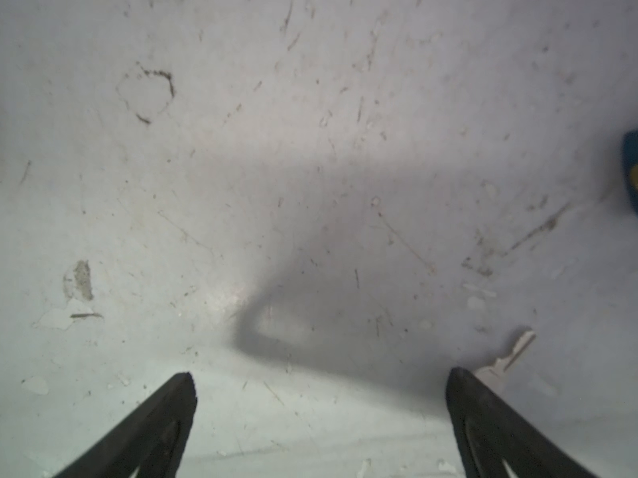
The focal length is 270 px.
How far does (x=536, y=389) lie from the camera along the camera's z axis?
0.315 ft

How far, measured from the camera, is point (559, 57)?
3.02 inches

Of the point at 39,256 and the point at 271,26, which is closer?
the point at 271,26

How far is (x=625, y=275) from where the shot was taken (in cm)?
8.4

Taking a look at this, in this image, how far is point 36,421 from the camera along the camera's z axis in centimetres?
14.8

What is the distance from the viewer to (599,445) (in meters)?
0.096

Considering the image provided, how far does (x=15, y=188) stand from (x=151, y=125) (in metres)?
0.078

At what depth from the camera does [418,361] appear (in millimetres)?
102

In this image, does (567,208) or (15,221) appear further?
(15,221)

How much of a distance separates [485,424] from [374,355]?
39mm

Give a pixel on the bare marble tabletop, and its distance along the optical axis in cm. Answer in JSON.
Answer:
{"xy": [313, 165], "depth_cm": 9.5}

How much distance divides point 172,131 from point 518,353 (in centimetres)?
14.7

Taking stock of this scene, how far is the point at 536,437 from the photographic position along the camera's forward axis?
0.065 meters

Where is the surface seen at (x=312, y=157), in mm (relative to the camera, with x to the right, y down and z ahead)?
(-2, -27, 94)

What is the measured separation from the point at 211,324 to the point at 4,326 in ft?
0.392

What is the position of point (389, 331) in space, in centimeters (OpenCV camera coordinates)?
(2.7, 3.2, 10.2)

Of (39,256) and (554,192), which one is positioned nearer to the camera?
(554,192)

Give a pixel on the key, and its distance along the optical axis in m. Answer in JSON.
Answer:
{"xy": [507, 361], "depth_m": 0.096}

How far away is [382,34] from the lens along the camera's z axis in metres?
0.083
